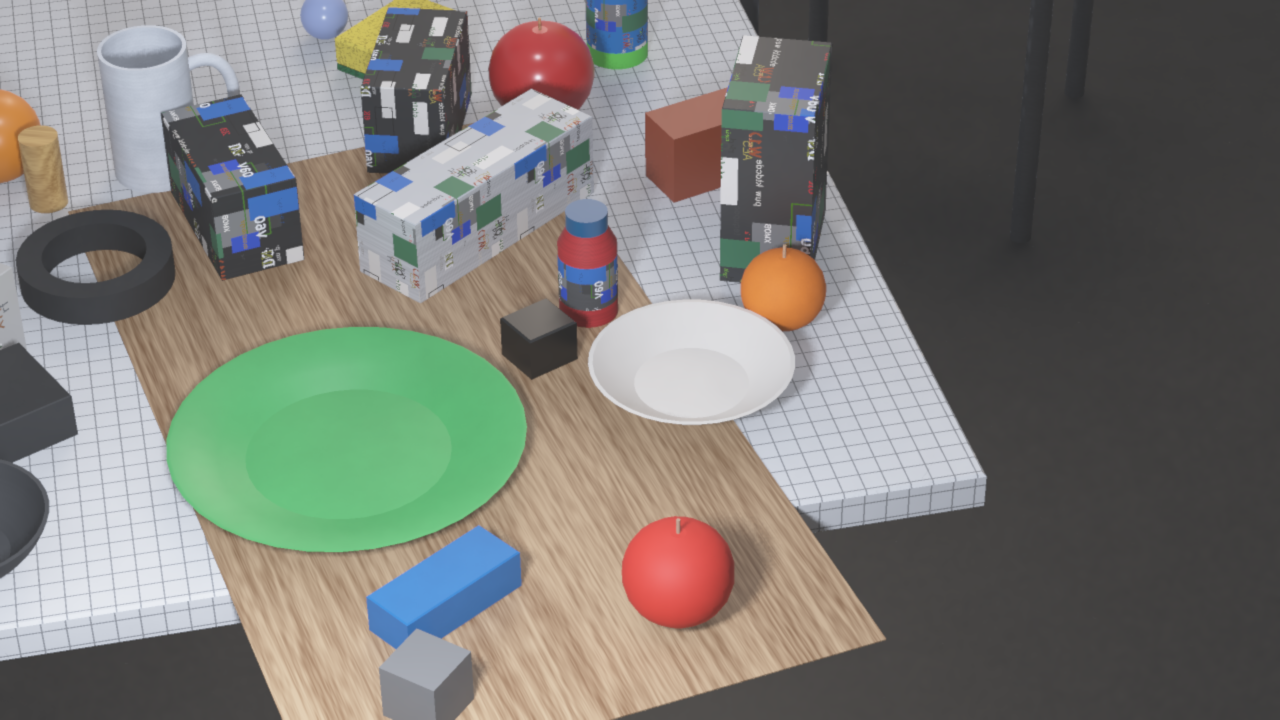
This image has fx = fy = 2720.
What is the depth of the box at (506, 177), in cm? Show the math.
Real span: about 20.6 cm
Edges: (360, 264), (592, 127)
Span in the image = sqrt((592 - 360)^2 + (264 - 127)^2) = 269 px
Depth = focal length * real span / span in the image = 2720 * 20.6 / 269 = 208.3 cm
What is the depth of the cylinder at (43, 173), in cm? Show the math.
Real span: about 6.7 cm
Edges: (36, 126), (50, 212)
Span in the image = sqrt((50 - 36)^2 + (212 - 126)^2) = 87 px
Depth = focal length * real span / span in the image = 2720 * 6.7 / 87 = 209.5 cm
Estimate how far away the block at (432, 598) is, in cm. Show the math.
Real span: about 10.1 cm
Edges: (377, 634), (513, 548)
Span in the image = sqrt((513 - 377)^2 + (634 - 548)^2) = 161 px
Depth = focal length * real span / span in the image = 2720 * 10.1 / 161 = 170.6 cm
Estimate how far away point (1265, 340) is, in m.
3.41
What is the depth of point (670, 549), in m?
1.66
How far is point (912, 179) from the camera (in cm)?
371.2
